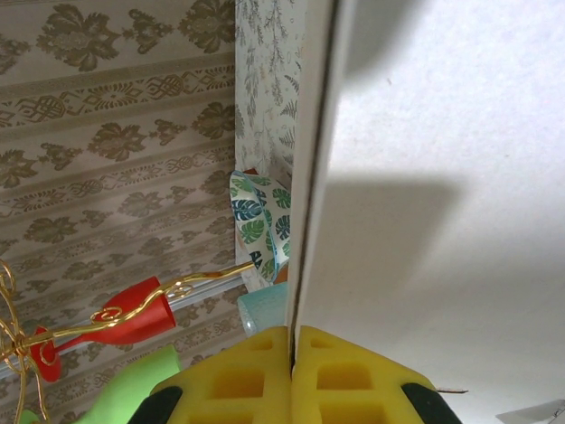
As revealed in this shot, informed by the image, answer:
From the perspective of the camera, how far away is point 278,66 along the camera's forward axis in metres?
0.325

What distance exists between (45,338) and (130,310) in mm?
88

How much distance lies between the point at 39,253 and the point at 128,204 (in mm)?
164

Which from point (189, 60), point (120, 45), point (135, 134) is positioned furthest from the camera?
point (135, 134)

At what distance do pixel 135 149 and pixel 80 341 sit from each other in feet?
0.893

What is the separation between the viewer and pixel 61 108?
397 mm

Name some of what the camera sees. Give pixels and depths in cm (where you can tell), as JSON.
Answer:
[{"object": "paper box", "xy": [447, 174]}, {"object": "teal cup", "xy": [261, 312], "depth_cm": 28.7}, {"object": "leaf-patterned cup", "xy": [257, 221]}]

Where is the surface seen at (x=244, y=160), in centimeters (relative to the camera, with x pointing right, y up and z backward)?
(-5.5, 7.5, -51.7)

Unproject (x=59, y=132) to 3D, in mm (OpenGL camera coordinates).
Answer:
(-266, 95, -419)

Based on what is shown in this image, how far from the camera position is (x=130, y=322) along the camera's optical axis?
46.6 cm

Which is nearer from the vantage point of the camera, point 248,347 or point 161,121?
point 248,347

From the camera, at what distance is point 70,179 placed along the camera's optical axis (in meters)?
0.480

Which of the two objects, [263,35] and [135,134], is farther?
[135,134]

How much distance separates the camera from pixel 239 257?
31.34 inches

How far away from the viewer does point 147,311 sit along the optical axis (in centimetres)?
48.1

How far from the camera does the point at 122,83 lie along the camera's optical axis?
40.5 cm

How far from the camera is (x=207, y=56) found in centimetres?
42.4
